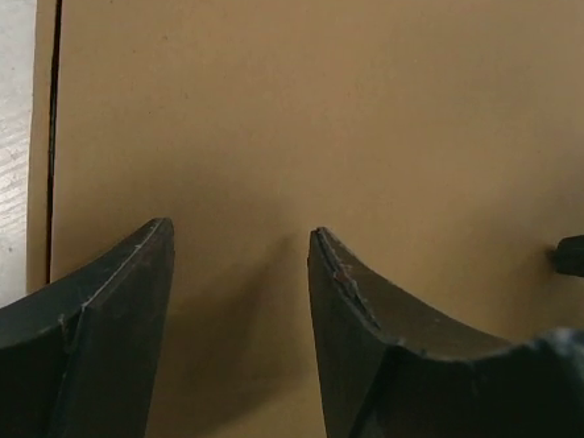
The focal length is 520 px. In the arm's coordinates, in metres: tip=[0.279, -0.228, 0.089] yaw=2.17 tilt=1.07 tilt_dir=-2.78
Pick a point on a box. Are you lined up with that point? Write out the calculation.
Box: at (289, 45)
Spot straight below the gripper: (220, 236)
Offset right in the image ≈ 0.023 m
Offset up in the image ≈ 0.065 m
Image right, in the arm's axes = (cos(yaw), sin(yaw)) = (cos(2.17), sin(2.17)) = (-0.564, 0.826)
Image up, in the arm's axes = (-sin(yaw), cos(yaw)) = (-0.826, -0.564)
Move = offset right · image right + offset up · image up = 0.023 · (-0.564, 0.826) + 0.065 · (-0.826, -0.564) = (-0.067, -0.018) m
Target = tip + move = (0.279, -0.228) + (-0.067, -0.018) = (0.212, -0.246) m
Length of the move = √((-0.067)² + (-0.018)²) = 0.069 m
Lined up (within 0.02 m)? 0.069 ≥ 0.02, so no
